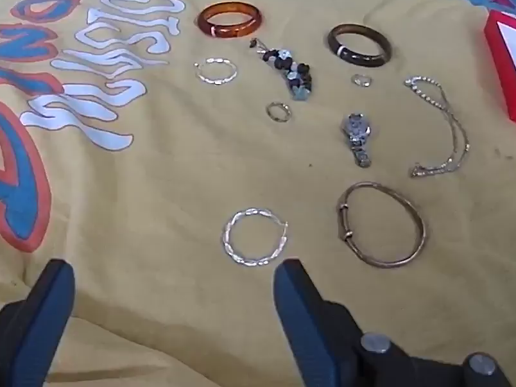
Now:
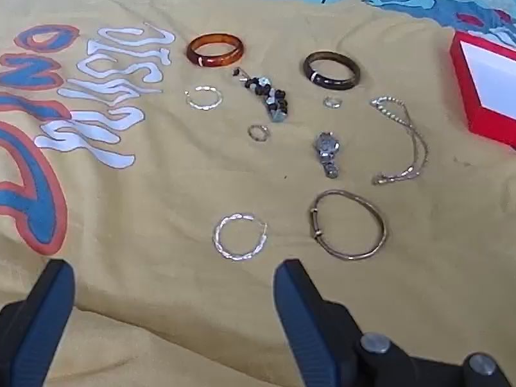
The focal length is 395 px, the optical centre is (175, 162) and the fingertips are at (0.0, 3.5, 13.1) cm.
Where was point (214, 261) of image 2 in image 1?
[221, 267]
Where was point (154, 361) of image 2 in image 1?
[153, 374]
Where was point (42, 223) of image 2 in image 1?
[21, 213]
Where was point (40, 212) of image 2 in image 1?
[20, 200]
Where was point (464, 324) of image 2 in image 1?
[504, 343]
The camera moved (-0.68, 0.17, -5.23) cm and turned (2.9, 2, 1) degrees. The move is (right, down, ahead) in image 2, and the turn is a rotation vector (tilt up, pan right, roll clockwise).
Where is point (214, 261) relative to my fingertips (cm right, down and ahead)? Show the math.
In image 1: (221, 267)
Lens distortion: small
Without the rotation = (221, 267) rotated by (-2.9, -2, -1) degrees = (210, 288)
Shift in y = 288 - 261 = 27 px
Pixels from centre = 288 - 162 = 126 px
Depth = (focal length × move down - pixels from centre × move ahead) / shift = (395 × 0.17 - 126 × (-5.23)) / 27 = (67.15 - (-658.98)) / 27 = 726.13 / 27 = 26.9 cm
Right of the camera ≈ 2.7 cm
Down from the camera ≈ 6.9 cm
From the fingertips = (right, down, depth) - fingertips = (2.7, 6.9, 26.9) - (0.0, 3.5, 13.1) = (2.7, 3.4, 13.8) cm
Between the fingers? no
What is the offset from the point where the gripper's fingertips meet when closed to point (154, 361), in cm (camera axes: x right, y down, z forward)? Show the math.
In image 1: (153, 374)
Lens distortion: too large to triangulate
Depth ≈ 20.8 cm
Right of the camera ≈ -1.2 cm
Down from the camera ≈ 11.5 cm
From the fingertips = (right, down, depth) - fingertips = (-1.2, 11.5, 20.8) - (0.0, 3.5, 13.1) = (-1.2, 8.0, 7.7) cm
Between the fingers? no
